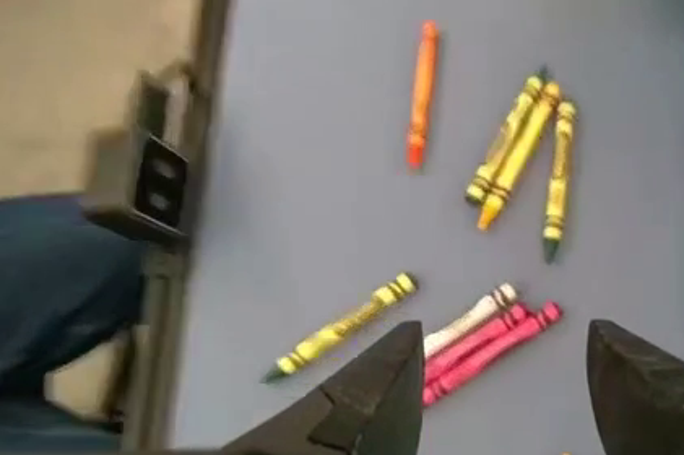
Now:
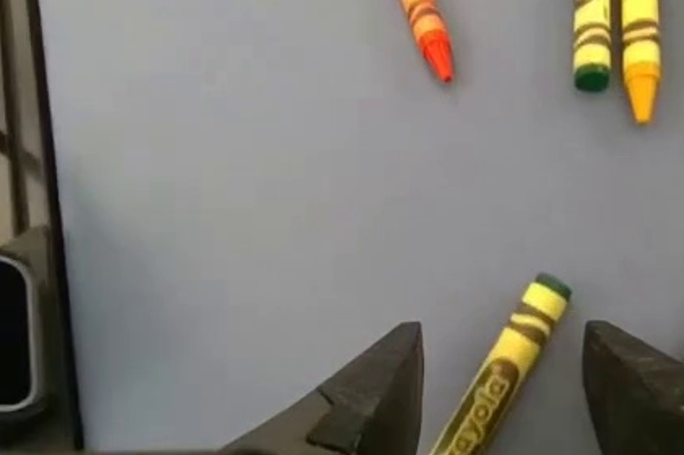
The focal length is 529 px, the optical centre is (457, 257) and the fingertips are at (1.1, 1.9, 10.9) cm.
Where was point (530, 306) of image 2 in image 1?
[398, 282]
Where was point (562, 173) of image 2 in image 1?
[440, 234]
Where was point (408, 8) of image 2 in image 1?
[411, 125]
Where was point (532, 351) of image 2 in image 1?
[391, 299]
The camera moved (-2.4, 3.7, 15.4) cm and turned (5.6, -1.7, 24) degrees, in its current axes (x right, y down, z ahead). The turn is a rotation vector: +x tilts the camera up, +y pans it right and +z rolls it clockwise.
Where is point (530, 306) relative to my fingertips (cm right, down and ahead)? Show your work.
Match in image 1: (398, 282)
Lens distortion: small
Corrected for the turn = (398, 282) rotated by (-5.6, 1.7, -24) degrees = (439, 351)
Disparity in x = 439 - 530 = -91 px
Pixels from centre = 439 - 457 = -18 px
Depth = (focal length * move right - pixels from centre * move ahead) / disparity = (529 * (-2.4) - (-18) * 15.4) / (-91) = (-1269.6 - (-277.2)) / (-91) = -992.4 / (-91) = 10.9 cm
Right of the camera = (x - centre x) * depth / focal length = (530 - 457) * 10.9 / 529 = 1.5 cm
Down from the camera = (y - centre y) * depth / focal length = (306 - 257) * 10.9 / 529 = 1.0 cm
Offset = (right, down, depth) - fingertips = (1.5, 1.0, 10.9) - (1.1, 1.9, 10.9) = (0.4, -0.9, 0.0) cm
Between the fingers? yes
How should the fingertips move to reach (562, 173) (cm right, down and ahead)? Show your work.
Match in image 1: (440, 234)
Lens distortion: small
Corrected for the turn = (440, 234) rotated by (-5.6, 1.7, -24) degrees = (458, 290)
Disparity in y = 290 - 173 = 117 px
Pixels from centre = 290 - 257 = 33 px
Depth = (focal length * move down - pixels from centre * move ahead) / disparity = (529 * 3.7 - 33 * 15.4) / 117 = (1957.3 - 508.2) / 117 = 1449.1 / 117 = 12.4 cm
Right of the camera = (x - centre x) * depth / focal length = (562 - 457) * 12.4 / 529 = 2.5 cm
Down from the camera = (y - centre y) * depth / focal length = (173 - 257) * 12.4 / 529 = -2.0 cm
Offset = (right, down, depth) - fingertips = (2.5, -2.0, 12.4) - (1.1, 1.9, 10.9) = (1.4, -3.9, 1.5) cm
Between the fingers? no
